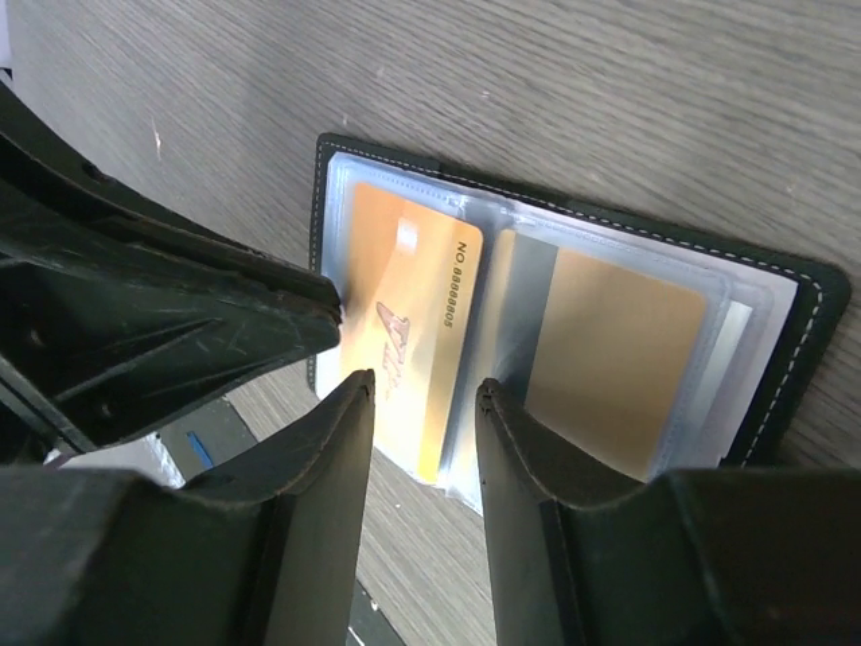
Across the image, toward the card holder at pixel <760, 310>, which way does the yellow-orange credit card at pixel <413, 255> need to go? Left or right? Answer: right
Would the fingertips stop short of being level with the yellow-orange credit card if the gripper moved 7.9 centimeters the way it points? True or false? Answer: false
